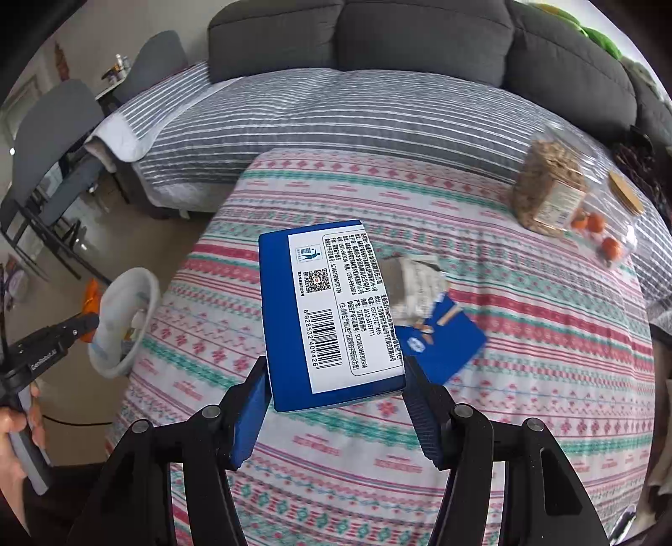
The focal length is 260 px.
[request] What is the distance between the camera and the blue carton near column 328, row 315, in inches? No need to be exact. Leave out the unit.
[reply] 4
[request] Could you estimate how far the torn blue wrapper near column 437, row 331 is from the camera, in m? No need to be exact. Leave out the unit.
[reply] 0.21
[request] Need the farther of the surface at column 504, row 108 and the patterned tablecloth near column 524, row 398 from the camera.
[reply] surface at column 504, row 108
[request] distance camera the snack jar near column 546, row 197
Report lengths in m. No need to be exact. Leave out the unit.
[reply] 0.23
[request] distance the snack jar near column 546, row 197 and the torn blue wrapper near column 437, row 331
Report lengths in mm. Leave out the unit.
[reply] 234
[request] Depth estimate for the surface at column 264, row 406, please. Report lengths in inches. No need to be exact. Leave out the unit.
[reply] 4
